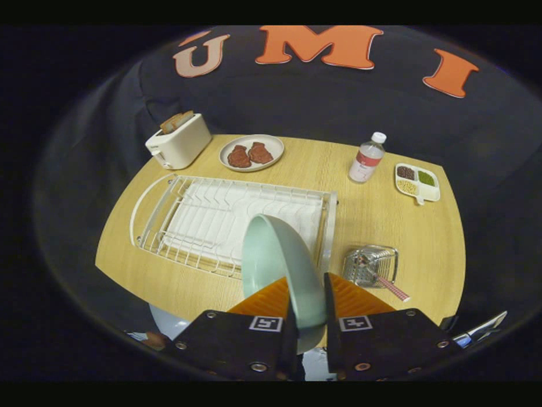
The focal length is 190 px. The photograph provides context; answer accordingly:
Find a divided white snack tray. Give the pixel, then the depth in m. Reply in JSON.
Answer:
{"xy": [417, 181], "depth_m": 0.434}

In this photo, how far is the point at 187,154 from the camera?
0.540 metres

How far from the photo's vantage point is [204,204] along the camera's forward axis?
48.2cm

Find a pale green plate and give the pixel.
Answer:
(277,261)

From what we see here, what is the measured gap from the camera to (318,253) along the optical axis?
386 mm

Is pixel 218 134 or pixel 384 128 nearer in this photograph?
pixel 384 128

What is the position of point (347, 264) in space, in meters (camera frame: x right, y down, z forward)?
(0.152, 0.145, 0.348)

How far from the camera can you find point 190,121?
19.64 inches

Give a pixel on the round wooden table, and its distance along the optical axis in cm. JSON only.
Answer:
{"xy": [394, 221], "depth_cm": 40.7}

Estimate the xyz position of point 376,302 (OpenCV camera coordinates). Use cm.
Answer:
(5.7, 6.5, 8.2)

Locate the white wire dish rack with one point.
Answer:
(202, 218)

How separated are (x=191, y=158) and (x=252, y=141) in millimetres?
207

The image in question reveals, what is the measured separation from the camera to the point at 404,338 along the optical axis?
0.136 feet

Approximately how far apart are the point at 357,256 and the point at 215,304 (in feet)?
1.063

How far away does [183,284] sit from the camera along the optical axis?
37.4 centimetres

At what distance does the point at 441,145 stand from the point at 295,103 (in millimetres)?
518

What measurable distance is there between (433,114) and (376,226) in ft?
1.439

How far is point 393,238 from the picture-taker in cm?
38.6

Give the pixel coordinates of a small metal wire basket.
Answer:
(372, 265)

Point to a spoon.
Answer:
(388, 285)

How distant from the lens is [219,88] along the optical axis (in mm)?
522

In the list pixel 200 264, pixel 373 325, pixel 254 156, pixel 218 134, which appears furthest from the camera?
pixel 218 134

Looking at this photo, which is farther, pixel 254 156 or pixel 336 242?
pixel 254 156
